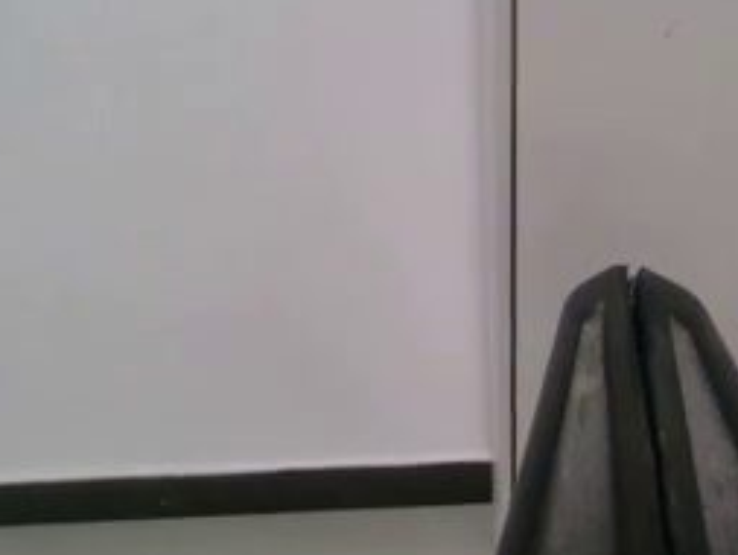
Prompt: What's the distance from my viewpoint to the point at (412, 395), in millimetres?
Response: 1209 mm

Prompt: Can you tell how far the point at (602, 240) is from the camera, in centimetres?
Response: 66.6 cm

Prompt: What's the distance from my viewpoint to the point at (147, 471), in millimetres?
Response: 1324 mm

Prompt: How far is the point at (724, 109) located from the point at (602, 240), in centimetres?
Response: 12.5 cm

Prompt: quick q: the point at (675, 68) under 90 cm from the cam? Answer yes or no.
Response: yes

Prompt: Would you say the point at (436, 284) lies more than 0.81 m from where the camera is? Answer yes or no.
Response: yes

